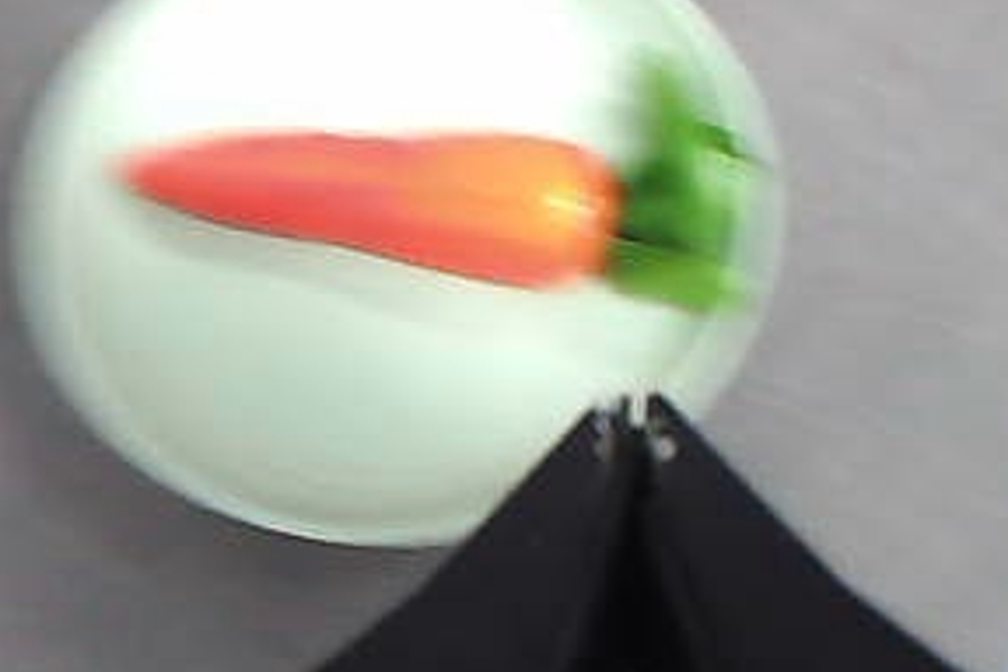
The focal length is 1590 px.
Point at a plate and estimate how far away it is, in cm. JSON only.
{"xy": [320, 390], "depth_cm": 42.6}
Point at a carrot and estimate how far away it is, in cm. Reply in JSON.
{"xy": [516, 211], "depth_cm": 42.6}
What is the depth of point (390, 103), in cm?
46.8
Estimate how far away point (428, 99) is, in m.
0.468
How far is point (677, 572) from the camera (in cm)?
9.9
